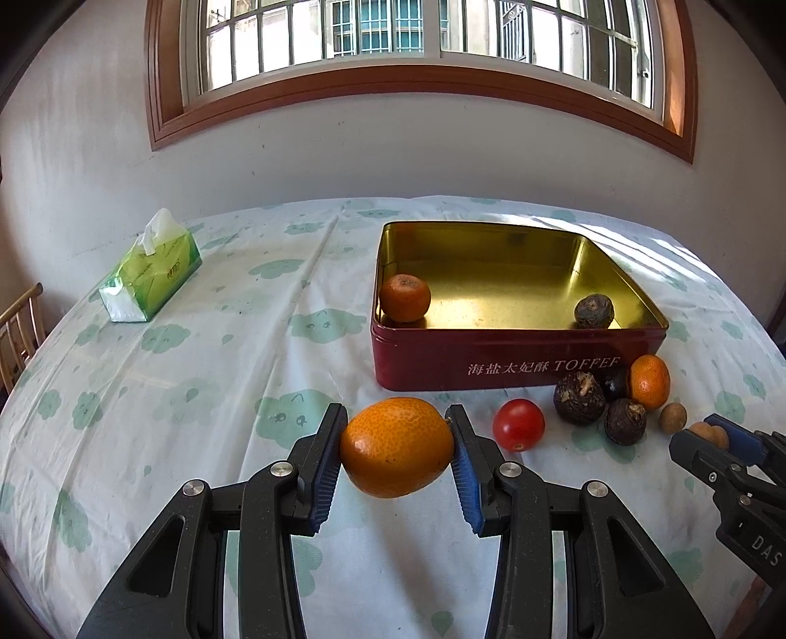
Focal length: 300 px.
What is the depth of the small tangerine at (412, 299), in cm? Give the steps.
Actual size: about 4.2 cm
Opposite edges: (379, 299), (431, 299)
Apparent size = 431 - 379 = 52 px
Distance from the camera = focal length * actual size / apparent size = 300 * 4.2 / 52 = 24.2 cm
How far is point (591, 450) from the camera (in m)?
0.152
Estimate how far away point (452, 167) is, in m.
0.589
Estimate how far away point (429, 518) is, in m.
0.132
